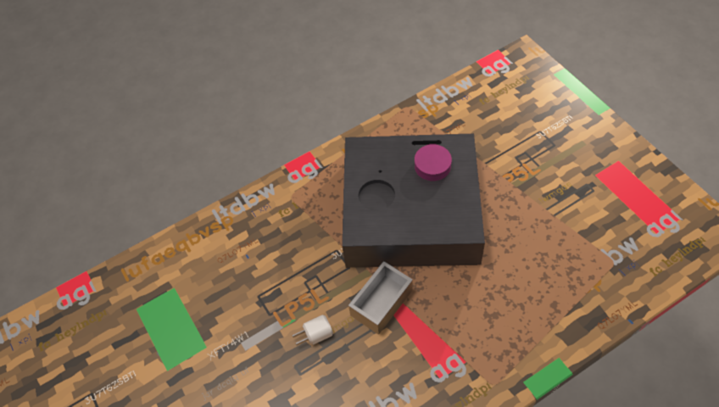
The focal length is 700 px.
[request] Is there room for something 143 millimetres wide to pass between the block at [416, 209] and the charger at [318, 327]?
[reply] No
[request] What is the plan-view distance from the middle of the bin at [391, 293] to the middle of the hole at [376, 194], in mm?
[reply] 143 millimetres
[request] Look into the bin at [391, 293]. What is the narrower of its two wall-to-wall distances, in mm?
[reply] 40 millimetres
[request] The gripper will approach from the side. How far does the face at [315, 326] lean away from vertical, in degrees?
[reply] 90 deg
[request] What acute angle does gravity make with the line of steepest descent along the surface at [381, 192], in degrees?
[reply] 90 deg
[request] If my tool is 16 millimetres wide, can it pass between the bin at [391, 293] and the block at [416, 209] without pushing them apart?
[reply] No
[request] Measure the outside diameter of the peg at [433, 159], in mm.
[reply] 54 millimetres
